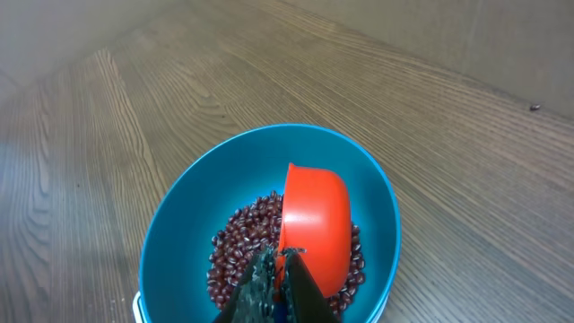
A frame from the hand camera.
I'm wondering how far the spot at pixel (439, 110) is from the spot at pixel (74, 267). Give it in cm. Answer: approx. 45.3 centimetres
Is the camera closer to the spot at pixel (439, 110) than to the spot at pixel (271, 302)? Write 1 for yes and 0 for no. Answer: 0
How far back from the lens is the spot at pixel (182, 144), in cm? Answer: approx. 41.5 centimetres
